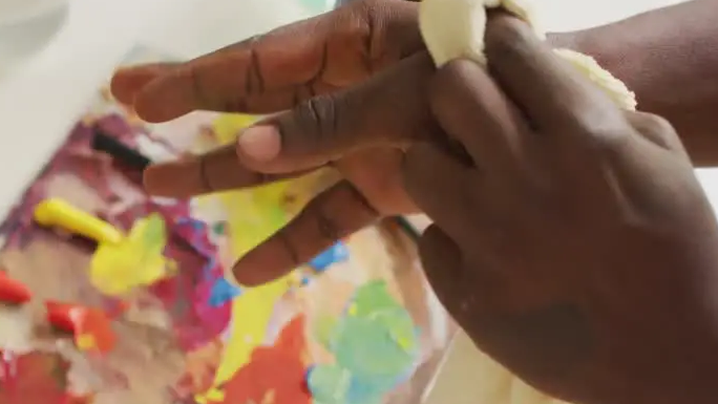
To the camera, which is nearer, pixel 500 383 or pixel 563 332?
pixel 563 332

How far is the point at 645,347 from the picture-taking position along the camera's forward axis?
40 centimetres

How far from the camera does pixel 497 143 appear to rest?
1.37 ft

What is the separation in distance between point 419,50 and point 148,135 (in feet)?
0.79

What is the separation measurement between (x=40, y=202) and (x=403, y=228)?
0.21 meters

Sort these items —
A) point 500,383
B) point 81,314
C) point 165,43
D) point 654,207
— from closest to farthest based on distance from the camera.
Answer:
1. point 654,207
2. point 500,383
3. point 81,314
4. point 165,43

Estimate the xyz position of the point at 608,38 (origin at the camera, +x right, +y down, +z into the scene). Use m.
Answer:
(0.12, -0.08, 0.57)

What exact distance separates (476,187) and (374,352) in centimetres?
22

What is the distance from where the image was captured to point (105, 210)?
67cm

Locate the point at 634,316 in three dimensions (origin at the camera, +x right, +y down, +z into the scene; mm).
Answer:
(96, 40, 406)

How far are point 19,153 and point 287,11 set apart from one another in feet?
0.64

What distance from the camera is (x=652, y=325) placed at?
1.32ft

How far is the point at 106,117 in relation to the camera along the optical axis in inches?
28.0

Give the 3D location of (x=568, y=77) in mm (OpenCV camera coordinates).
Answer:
(76, -45, 427)

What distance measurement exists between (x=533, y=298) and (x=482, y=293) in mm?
21

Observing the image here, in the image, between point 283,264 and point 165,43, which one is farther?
point 165,43

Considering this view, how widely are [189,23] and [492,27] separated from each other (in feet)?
1.14

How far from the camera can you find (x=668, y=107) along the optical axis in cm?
56

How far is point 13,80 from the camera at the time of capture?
28.7 inches

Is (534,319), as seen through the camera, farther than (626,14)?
No

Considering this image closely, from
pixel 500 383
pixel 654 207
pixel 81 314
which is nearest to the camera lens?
pixel 654 207

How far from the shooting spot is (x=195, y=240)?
663mm

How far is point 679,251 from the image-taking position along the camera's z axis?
0.40 m
